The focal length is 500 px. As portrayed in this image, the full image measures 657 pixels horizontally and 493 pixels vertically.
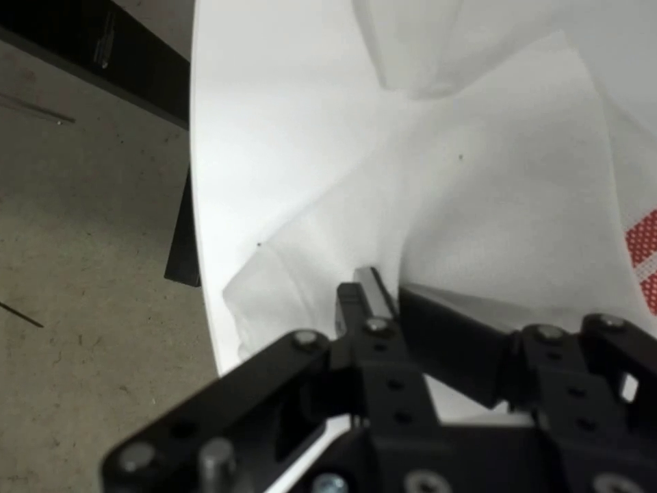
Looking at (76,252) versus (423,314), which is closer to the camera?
(423,314)

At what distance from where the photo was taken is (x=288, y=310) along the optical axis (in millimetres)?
178

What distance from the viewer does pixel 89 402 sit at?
3.475 feet

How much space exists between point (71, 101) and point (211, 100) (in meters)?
1.03

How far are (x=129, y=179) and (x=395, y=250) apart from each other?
0.98 meters

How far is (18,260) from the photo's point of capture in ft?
3.57

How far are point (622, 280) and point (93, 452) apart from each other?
1164 millimetres

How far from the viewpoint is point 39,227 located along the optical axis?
1.08m

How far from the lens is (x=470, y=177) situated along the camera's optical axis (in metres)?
0.17

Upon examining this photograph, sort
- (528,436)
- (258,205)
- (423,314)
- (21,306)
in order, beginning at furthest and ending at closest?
(21,306) → (258,205) → (423,314) → (528,436)

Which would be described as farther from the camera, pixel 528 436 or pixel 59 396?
pixel 59 396

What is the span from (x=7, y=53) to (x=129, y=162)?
0.41m

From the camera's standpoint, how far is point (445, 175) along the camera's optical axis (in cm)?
17.2

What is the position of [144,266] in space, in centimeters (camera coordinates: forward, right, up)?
(102.6, -38.7, -4.1)

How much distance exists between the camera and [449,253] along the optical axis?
0.551 ft

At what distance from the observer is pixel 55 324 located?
1071 mm

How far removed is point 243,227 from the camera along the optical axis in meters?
0.20

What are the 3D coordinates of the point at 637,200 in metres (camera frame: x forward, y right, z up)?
(0.170, 0.099, 0.015)

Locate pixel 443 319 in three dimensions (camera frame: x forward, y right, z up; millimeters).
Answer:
(140, 31, -20)

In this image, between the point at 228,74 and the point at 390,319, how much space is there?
0.12m

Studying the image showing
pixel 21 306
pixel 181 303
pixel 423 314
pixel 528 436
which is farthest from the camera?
pixel 21 306

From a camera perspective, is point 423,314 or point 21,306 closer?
point 423,314

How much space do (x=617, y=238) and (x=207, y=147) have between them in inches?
5.88
